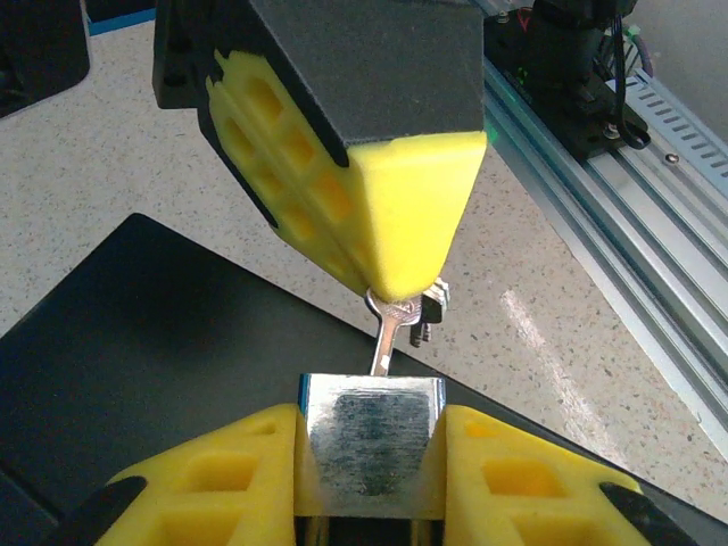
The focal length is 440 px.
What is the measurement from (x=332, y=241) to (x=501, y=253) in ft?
0.817

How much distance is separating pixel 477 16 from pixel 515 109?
1.117ft

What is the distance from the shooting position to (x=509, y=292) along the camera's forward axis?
31.2 centimetres

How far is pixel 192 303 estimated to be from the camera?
12.9 cm

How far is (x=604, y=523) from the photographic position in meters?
0.057

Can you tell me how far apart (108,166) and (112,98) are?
0.095 m

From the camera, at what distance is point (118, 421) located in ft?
0.370

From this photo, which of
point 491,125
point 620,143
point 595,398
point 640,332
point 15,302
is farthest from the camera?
point 491,125

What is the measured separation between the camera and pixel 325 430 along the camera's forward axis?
8.4cm

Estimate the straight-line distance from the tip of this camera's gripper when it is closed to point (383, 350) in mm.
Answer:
18

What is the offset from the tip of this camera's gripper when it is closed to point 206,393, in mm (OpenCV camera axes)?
(-42, -3, 21)

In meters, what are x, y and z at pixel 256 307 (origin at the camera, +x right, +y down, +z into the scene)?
(-0.031, 0.010, 0.130)

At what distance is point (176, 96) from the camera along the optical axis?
13.2 centimetres

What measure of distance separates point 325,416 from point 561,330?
254 mm

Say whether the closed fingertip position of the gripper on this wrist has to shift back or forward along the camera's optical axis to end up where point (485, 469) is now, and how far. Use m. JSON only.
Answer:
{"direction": "back", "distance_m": 0.026}

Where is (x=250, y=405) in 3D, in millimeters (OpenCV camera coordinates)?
(-28, 33, 111)

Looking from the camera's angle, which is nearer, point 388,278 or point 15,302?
point 388,278

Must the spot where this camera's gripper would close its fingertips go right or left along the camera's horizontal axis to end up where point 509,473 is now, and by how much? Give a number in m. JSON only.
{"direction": "right", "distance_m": 0.021}

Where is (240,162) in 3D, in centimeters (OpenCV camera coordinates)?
(-3.2, -2.8, 11.3)

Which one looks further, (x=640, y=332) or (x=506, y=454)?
(x=640, y=332)

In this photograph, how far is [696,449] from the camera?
0.256 m

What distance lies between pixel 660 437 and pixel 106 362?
29.3 cm

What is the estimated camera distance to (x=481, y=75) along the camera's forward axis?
0.098 meters

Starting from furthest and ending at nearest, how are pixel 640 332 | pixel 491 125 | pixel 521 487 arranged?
pixel 491 125, pixel 640 332, pixel 521 487

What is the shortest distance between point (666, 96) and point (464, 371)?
1.082 feet

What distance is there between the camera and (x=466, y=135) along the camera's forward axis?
0.306 feet

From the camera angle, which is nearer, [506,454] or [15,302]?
[506,454]
